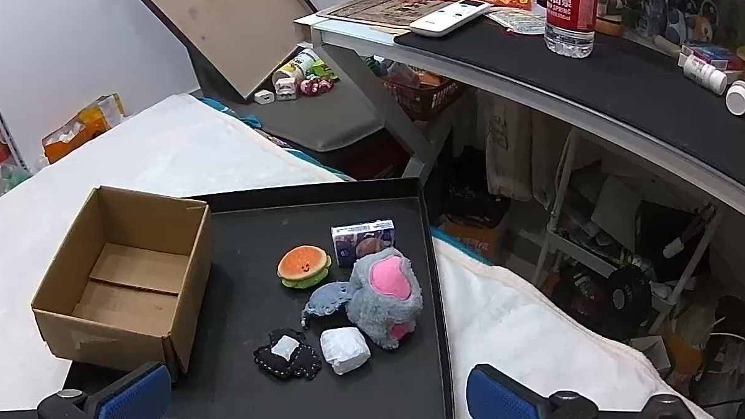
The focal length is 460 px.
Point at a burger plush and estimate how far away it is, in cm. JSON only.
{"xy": [303, 265], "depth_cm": 54.5}
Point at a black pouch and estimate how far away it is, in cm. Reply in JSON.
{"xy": [287, 354], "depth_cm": 47.5}
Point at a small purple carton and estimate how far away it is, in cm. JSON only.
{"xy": [362, 237], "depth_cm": 54.2}
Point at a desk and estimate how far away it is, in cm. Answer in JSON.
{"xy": [614, 70], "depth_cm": 42.5}
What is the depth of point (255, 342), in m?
0.513
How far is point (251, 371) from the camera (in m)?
0.489
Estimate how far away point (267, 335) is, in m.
0.521
